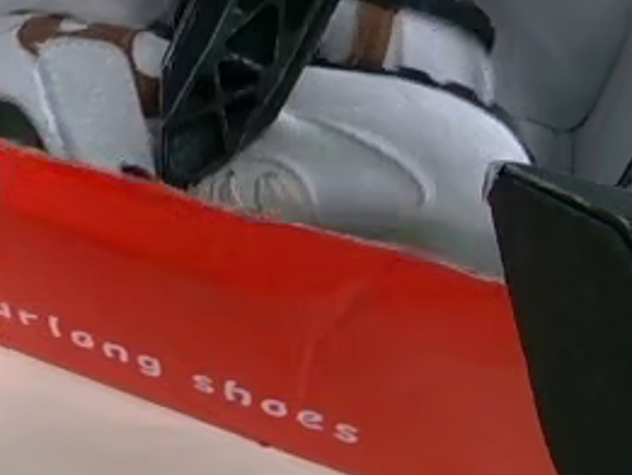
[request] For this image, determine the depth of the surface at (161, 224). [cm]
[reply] 18.4 centimetres
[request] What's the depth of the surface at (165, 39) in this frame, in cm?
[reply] 23.2 centimetres
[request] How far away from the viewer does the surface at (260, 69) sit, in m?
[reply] 0.207 metres
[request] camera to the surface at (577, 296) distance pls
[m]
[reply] 0.088 metres
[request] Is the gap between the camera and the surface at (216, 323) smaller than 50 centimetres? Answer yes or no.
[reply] yes
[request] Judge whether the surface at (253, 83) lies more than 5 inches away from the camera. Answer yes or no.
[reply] yes
